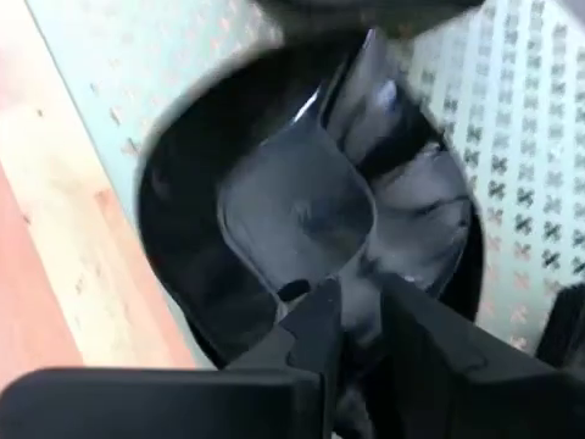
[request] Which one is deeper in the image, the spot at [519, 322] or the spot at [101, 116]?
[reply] spot at [101, 116]
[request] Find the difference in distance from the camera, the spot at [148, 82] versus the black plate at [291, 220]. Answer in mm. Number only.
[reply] 31
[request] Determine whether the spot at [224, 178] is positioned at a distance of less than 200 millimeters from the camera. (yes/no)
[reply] yes
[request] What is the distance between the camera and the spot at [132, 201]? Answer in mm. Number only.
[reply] 139
